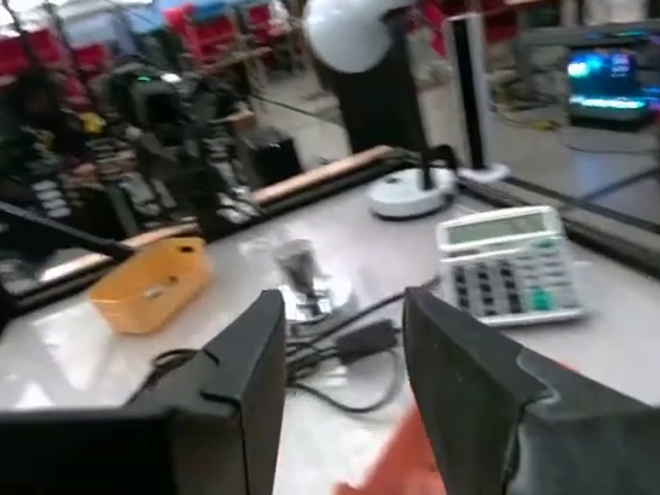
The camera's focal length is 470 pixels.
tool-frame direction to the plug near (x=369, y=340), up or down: down
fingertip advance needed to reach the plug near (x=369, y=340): 26.3 centimeters
